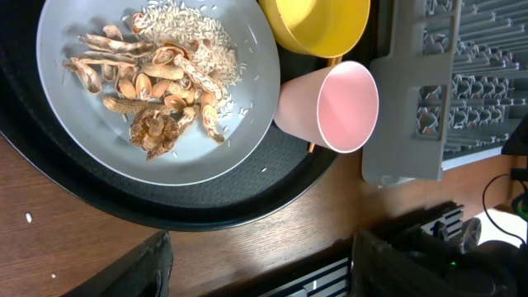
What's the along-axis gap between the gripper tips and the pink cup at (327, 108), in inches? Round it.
8 inches

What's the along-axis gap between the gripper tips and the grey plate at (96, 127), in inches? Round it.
4 inches

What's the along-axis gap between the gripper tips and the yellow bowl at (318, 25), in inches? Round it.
10 inches

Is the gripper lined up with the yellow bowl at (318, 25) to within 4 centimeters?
No

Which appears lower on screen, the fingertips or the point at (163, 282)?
The point at (163, 282)

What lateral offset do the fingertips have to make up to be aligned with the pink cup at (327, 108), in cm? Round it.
7 centimeters to the right

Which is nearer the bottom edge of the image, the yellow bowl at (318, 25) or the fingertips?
The fingertips

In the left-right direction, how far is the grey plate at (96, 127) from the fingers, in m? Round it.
0.13 meters to the left

